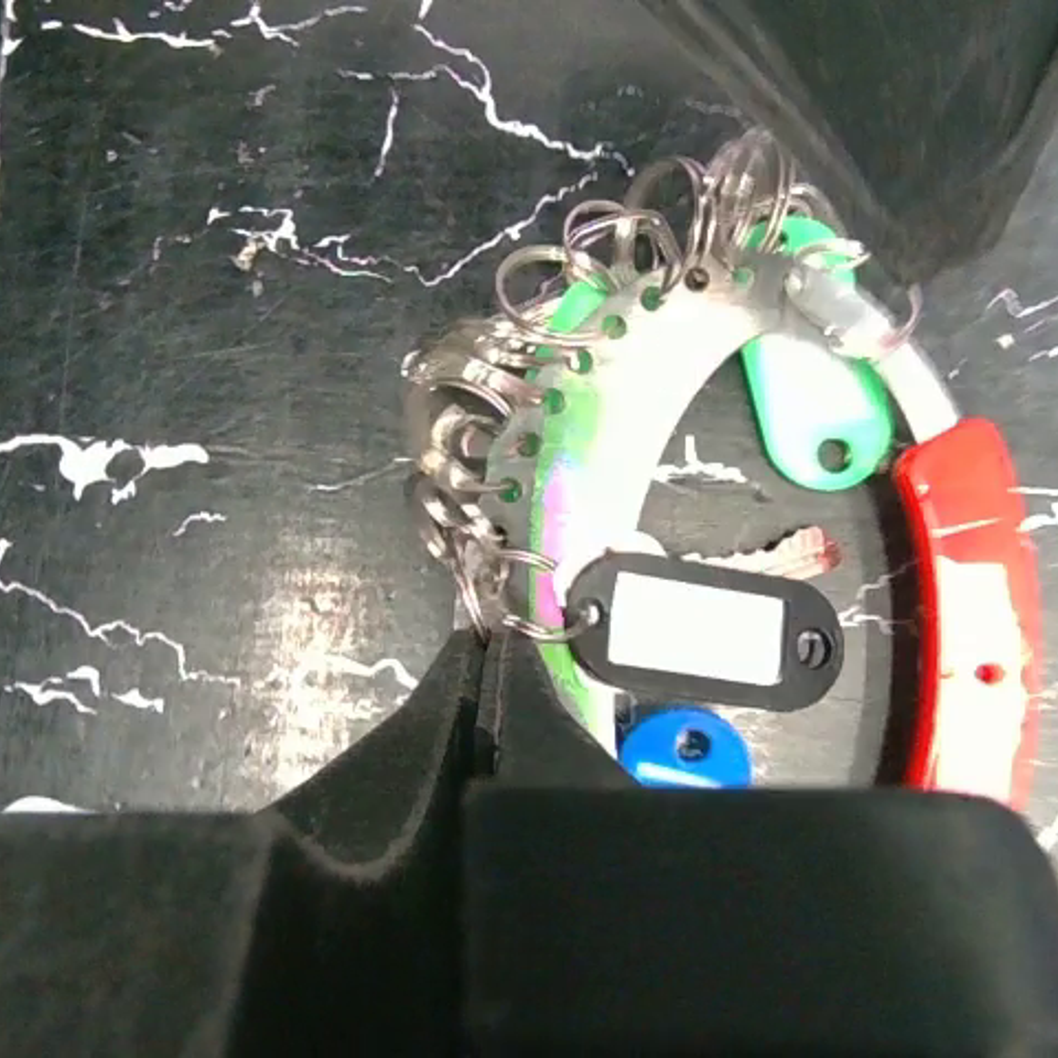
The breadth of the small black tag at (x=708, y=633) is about 2 cm.
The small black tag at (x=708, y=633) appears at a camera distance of 15 cm.
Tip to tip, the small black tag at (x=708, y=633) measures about 5 cm.
